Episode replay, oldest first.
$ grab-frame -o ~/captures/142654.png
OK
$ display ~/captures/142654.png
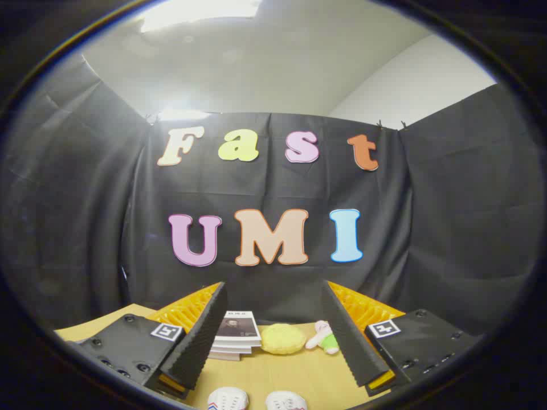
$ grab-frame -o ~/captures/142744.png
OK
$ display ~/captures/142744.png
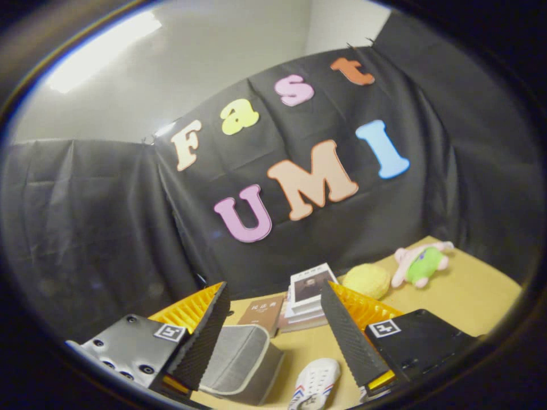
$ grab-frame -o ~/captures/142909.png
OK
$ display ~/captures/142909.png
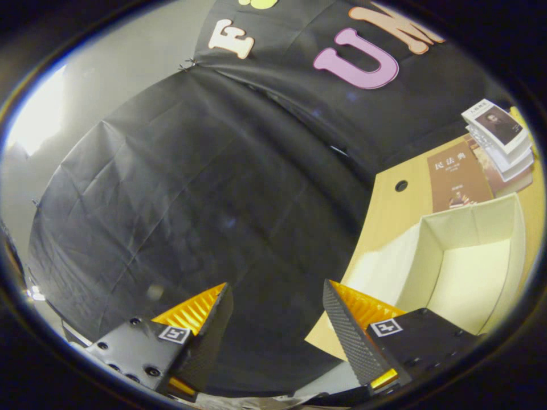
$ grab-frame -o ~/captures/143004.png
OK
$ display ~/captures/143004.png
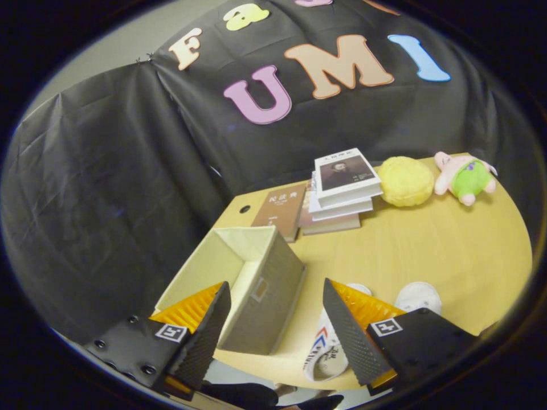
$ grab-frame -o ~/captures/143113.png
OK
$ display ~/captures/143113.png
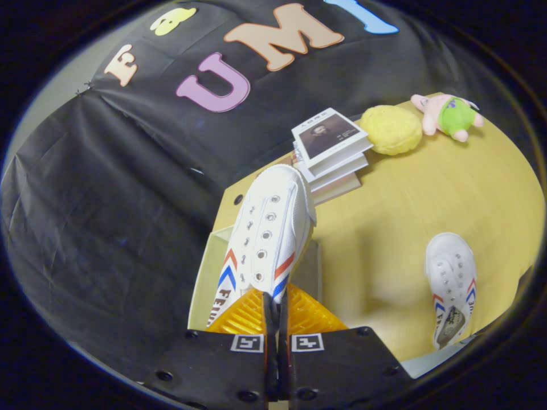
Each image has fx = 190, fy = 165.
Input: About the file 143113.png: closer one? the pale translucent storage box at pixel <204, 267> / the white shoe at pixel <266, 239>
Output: the white shoe
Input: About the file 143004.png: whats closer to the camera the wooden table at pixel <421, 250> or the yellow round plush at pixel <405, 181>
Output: the wooden table
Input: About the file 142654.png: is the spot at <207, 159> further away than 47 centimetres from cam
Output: yes
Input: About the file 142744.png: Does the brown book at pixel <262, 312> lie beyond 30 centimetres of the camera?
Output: yes
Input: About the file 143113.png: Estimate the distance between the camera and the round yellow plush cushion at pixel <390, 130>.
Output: 33.8 centimetres
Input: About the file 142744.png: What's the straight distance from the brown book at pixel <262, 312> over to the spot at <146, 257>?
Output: 72.8 centimetres
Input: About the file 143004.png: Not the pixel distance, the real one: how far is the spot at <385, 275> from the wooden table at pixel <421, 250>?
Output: 10.6 centimetres
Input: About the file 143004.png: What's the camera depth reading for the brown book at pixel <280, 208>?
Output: 63.6 centimetres
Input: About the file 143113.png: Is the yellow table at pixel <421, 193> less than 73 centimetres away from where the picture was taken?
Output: yes
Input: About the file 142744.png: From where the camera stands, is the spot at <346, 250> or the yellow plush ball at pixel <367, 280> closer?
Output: the yellow plush ball at pixel <367, 280>
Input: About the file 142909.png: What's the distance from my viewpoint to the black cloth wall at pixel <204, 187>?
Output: 69.5 centimetres
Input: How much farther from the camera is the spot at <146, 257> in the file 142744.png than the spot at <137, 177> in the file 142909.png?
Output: 21.2 centimetres
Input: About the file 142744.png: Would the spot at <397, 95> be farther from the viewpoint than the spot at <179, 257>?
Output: no
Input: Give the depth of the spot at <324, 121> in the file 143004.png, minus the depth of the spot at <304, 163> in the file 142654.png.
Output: -33.6 centimetres
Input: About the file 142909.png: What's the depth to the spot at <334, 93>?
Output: 69.1 centimetres
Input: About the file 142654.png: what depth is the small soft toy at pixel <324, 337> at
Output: 46.5 centimetres
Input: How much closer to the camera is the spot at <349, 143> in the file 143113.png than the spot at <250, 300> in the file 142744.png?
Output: 46.3 centimetres
